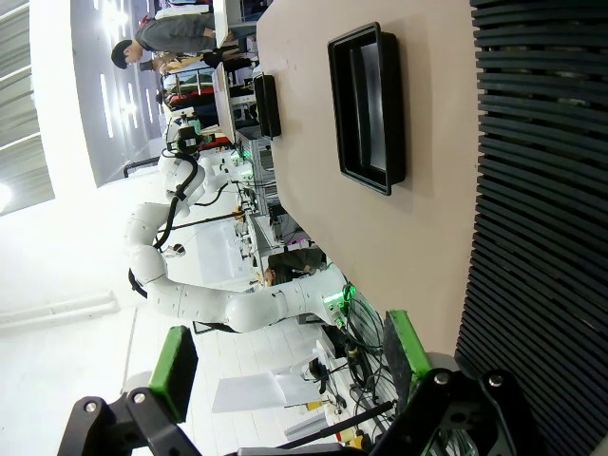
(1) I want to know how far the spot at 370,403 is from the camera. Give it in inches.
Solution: It's 40.8 in away.
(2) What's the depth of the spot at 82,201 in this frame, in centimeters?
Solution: Approximately 357.8 cm.
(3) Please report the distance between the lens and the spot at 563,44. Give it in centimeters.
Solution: It's roughly 13.4 cm from the lens.
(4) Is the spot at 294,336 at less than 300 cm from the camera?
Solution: no
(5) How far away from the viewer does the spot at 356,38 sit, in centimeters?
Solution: I'd estimate 35.9 cm.
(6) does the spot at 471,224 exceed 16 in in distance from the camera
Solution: no
